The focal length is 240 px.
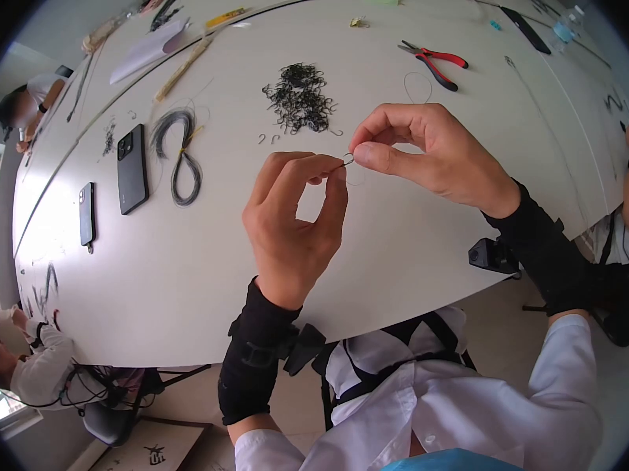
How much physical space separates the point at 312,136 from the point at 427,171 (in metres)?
0.187

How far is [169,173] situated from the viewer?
32.5cm

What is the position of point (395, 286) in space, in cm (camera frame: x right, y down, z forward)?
(10.2, 6.3, 28.5)

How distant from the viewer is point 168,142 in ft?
1.065

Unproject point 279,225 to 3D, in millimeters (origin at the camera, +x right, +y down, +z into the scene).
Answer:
(-23, -7, 162)

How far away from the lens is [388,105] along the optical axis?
168 millimetres

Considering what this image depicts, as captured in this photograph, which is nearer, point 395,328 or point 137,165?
point 137,165

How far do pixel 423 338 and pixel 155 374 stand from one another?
98.0cm

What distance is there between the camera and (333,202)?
0.622ft

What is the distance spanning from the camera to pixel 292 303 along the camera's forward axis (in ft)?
0.688

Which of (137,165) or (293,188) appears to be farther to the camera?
(137,165)

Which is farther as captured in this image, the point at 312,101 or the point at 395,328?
the point at 395,328

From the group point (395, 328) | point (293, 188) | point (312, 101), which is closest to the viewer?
point (293, 188)

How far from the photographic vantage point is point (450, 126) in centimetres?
14.3

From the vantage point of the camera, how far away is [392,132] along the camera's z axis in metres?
0.190

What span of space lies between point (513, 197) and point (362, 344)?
1.236 feet

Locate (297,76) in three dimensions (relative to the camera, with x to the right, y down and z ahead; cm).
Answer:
(-2.7, -23.8, 30.2)

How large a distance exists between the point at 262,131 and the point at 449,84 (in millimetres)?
289

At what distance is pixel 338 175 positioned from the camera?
0.620 ft

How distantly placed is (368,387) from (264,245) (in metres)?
0.357

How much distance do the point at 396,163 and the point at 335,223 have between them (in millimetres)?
67

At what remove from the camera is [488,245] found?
8.21 inches

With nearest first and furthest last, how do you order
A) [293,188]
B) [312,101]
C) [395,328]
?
[293,188] → [312,101] → [395,328]
